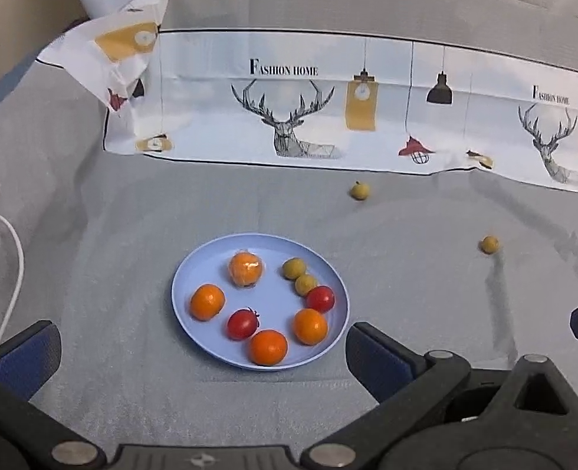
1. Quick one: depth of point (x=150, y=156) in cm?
Around 67.5 cm.
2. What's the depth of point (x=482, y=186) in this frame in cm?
Around 73.4 cm.
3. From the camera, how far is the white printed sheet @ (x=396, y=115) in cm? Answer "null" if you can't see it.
Around 82.7 cm.
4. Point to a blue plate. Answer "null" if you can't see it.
(x=260, y=301)
